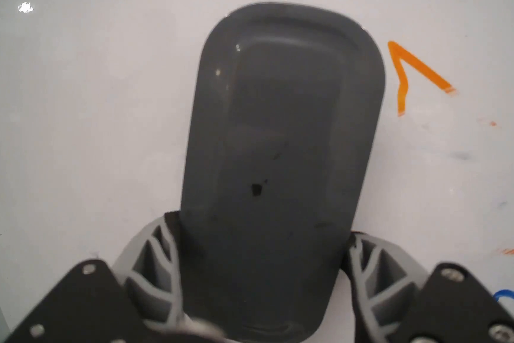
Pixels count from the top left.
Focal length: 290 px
I'd like to know the width of the dark grey eraser.
A: 14.2 cm
B: 9.4 cm
C: 6.2 cm
D: 4.1 cm
C
What's the range from the camera to the dark grey eraser?
A: 4.5 cm
B: 1.0 cm
C: 9.6 cm
D: 2.1 cm
C
